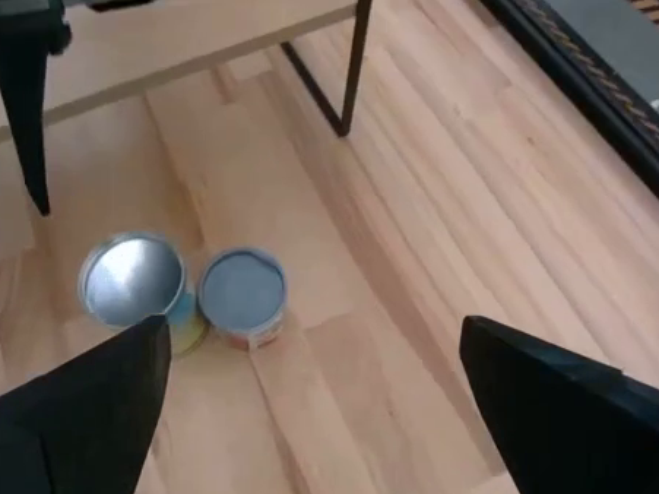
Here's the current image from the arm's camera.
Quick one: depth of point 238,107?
The range from the camera to point 238,107 is 47.3 cm.
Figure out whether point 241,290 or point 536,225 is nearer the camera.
Comparing point 536,225 and point 241,290, the smaller distance from the camera belongs to point 241,290.
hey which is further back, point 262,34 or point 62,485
Checking point 262,34 against point 62,485, the farther from the camera turns out to be point 262,34.
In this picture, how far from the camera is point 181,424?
In this image, the depth of point 181,424 is roughly 34.2 cm.
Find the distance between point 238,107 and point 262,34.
The estimated distance from point 262,34 to point 238,107 is 16.5 cm.
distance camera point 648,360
Point 648,360 is at a depth of 39.2 cm.
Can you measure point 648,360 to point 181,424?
Point 648,360 and point 181,424 sit about 36.0 cm from each other.
